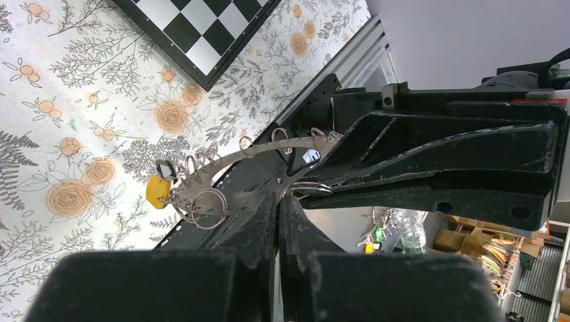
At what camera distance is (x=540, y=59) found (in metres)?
0.534

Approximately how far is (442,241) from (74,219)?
3.432 meters

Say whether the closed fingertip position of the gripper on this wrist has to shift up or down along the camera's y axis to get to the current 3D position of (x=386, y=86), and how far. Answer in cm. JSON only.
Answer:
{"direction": "up", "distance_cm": 7.0}

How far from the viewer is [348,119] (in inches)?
16.38

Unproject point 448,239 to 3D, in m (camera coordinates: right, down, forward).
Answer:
(1.732, 0.806, 3.074)

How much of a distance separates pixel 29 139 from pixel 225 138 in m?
0.220

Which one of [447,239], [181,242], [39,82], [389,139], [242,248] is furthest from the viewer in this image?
[447,239]

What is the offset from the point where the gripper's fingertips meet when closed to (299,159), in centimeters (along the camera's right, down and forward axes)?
(2.5, -2.7, 36.8)

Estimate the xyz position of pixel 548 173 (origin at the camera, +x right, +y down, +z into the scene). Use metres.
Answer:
(0.124, 0.004, 0.136)

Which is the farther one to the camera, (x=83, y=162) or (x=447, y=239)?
(x=447, y=239)

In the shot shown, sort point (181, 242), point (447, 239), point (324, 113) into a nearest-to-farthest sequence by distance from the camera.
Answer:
point (181, 242) → point (324, 113) → point (447, 239)

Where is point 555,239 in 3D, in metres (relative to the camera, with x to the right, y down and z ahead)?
(3.252, 0.917, 3.459)

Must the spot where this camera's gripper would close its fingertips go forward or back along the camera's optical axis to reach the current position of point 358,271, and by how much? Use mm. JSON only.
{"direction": "back", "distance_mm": 117}

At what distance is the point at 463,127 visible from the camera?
15.1 cm

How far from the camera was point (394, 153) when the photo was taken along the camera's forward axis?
0.168 m

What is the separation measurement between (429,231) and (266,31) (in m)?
3.094

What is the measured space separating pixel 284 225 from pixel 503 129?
110 mm

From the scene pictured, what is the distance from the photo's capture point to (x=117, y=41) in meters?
0.329

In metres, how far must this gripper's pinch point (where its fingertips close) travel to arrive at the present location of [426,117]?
0.095

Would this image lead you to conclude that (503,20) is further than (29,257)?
Yes

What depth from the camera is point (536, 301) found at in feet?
9.681

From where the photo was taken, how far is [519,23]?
51.7cm

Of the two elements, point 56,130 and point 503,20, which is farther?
point 503,20

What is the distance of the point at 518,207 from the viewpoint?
0.458 ft

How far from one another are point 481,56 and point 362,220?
0.427 metres

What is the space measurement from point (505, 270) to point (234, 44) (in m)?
3.573

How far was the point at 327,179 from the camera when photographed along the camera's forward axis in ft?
0.522
